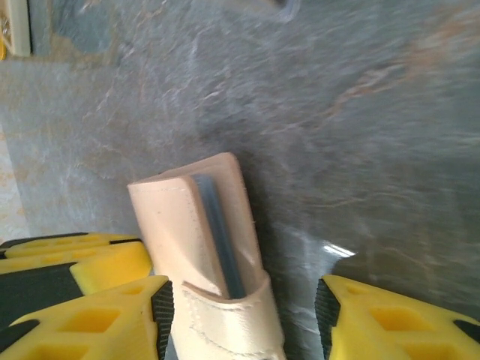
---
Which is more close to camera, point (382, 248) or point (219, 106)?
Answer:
Point (382, 248)
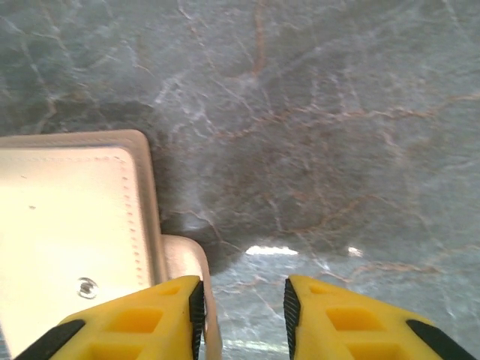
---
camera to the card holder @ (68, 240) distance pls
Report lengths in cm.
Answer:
10.0 centimetres
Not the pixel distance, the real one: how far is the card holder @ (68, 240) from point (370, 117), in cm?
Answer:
10.9 centimetres
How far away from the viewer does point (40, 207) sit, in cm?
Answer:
9.8 centimetres
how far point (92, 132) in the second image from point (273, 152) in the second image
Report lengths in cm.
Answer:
6.8 centimetres
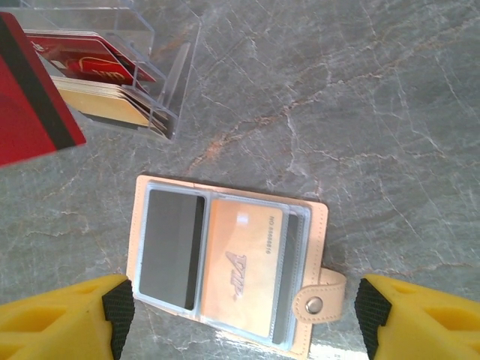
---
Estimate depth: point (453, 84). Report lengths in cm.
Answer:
16.4 centimetres
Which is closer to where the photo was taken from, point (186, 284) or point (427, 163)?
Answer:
Point (427, 163)
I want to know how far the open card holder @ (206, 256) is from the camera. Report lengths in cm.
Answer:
21.5 centimetres
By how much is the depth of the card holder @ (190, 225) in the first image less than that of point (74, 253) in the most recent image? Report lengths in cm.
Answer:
18.9 centimetres
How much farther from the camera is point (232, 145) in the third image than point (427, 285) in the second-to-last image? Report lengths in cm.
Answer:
11.6 centimetres
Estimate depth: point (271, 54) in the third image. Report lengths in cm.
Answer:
20.9 centimetres
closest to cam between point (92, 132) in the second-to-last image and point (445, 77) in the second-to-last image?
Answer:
Point (445, 77) in the second-to-last image
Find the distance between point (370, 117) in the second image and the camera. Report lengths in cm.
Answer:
9.1 centimetres
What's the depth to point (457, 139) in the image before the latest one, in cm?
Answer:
8.9 centimetres
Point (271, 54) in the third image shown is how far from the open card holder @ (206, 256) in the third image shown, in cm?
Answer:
15.3 centimetres
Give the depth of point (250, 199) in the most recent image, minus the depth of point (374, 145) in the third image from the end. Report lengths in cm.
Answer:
13.1 centimetres
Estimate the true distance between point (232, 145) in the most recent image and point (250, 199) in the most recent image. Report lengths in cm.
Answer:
4.4 centimetres
